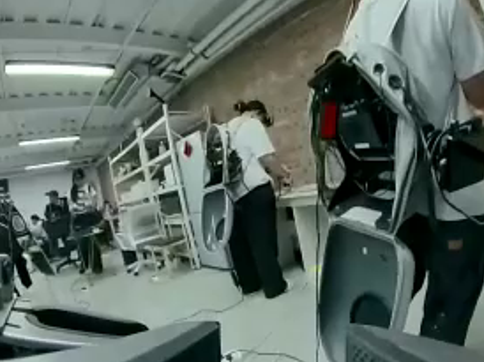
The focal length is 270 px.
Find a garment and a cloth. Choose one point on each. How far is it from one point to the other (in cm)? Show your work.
Garment: at (253, 248), depth ≈ 195.7 cm
Cloth: at (249, 140), depth ≈ 184.3 cm
Offset across the image ≈ 77.1 cm
Depth offset = 195.7 - 184.3 = 11.4 cm
Total distance = √(offset across the image² + depth offset²) = √(77.1² + 11.4²) = 77.9 cm
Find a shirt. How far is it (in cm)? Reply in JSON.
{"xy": [438, 36], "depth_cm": 51.4}
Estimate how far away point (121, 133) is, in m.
5.049
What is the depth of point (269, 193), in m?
1.908
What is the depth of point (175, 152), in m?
3.013
